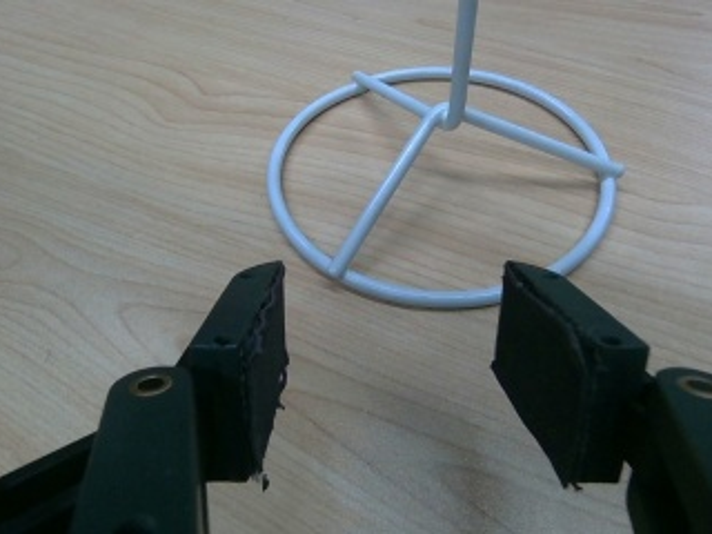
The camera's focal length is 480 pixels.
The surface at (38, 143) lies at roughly 22.2 centimeters from the camera.
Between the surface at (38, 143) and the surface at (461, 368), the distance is 21.5 centimeters.
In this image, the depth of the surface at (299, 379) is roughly 14.4 centimeters.
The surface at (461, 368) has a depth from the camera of 14.3 centimeters.
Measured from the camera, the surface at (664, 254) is 16.3 centimeters away.
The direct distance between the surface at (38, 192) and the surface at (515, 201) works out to 19.5 centimeters.
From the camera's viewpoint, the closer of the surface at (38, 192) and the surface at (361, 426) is the surface at (361, 426).
